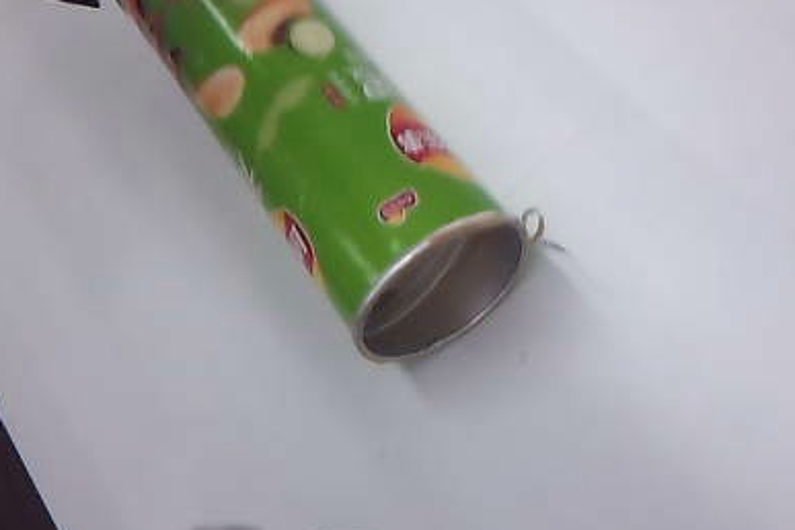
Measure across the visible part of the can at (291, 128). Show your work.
Physical size ≈ 6.3 cm
Endpoints: (239, 165), (377, 69)
Size in pixels = sqrt((377 - 239)^2 + (165 - 69)^2) = 168 px
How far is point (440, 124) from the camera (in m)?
0.397
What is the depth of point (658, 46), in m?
0.380
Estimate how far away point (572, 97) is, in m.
0.383
